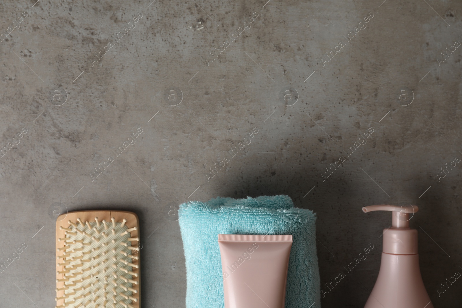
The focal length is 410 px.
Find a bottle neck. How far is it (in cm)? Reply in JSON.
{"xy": [400, 241], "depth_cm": 34.1}
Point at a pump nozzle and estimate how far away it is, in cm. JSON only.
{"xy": [397, 213], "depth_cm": 34.8}
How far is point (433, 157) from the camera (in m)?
0.39
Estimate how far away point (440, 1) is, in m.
0.39
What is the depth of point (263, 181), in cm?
39.1
